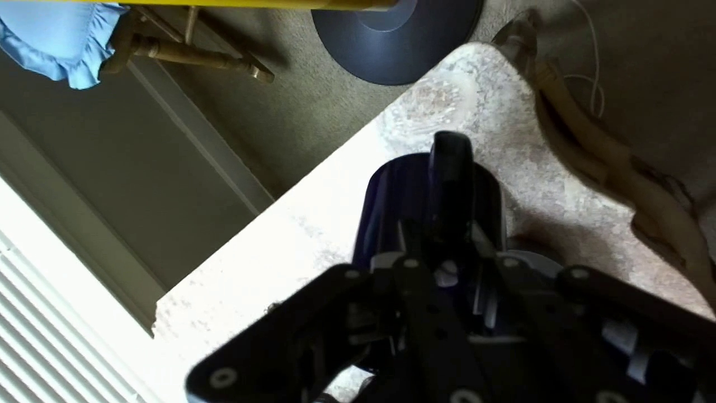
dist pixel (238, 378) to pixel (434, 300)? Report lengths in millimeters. roughly 48 mm
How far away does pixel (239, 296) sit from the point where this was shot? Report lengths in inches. roughly 19.5 in
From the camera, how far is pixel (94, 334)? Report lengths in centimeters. roughly 69.5 cm
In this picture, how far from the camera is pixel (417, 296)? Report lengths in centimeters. roughly 10.3 cm
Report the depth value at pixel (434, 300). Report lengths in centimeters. roughly 10.1 cm
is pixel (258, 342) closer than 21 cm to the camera yep
